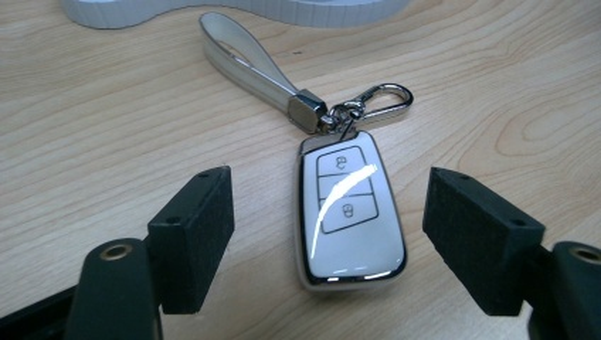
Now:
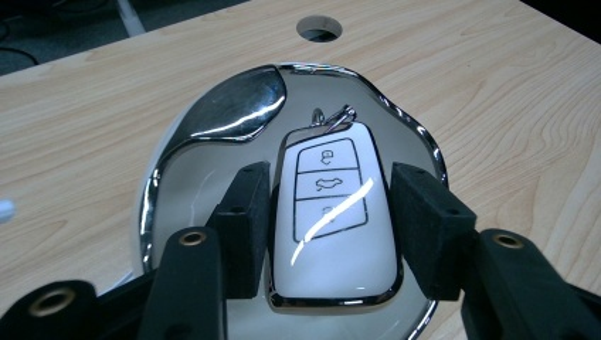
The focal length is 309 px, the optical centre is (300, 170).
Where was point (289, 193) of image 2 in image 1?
moved
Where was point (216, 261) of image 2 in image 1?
on the gripper
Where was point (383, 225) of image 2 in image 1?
moved
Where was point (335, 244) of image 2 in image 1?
moved
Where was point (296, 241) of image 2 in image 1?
moved
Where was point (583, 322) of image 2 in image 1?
on the gripper
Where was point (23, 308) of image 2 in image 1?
on the gripper
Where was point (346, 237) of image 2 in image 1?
moved
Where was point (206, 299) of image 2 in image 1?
on the gripper
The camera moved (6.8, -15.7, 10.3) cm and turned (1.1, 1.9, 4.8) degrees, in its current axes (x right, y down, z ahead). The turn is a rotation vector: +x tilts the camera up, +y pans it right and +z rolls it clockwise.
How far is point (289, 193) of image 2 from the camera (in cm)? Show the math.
Same point in image 1: it moved, so can't triangulate
Estimated depth: about 11.4 cm
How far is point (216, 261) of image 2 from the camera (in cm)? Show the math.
Same point in image 1: it moves with the camera, so can't triangulate
Estimated depth: about 6.3 cm
